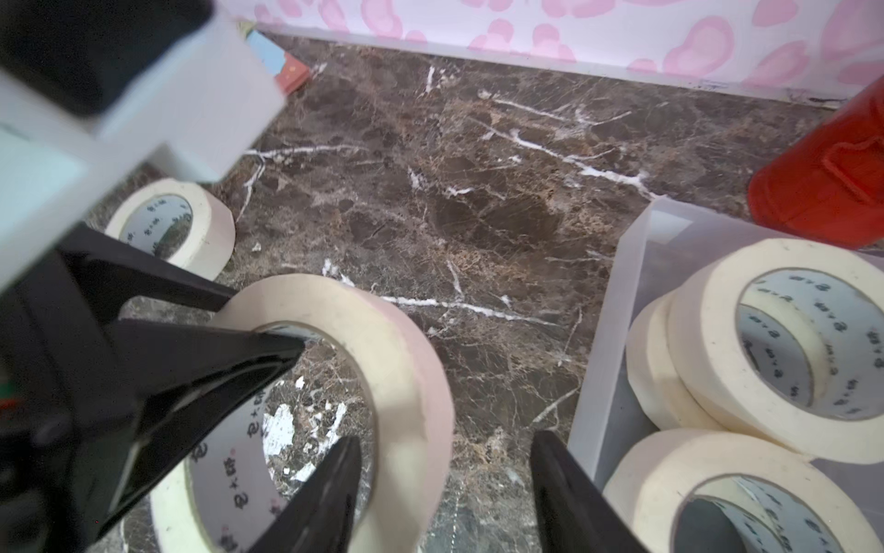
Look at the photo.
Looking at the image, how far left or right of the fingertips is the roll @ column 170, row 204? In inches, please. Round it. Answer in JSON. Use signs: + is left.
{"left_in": 12}

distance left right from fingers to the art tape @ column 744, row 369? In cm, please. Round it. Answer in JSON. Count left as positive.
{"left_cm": -17}

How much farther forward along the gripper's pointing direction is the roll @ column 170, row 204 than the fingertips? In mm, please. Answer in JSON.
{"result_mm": 268}

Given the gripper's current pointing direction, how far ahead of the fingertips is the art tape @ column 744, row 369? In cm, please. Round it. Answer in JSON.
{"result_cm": 7}

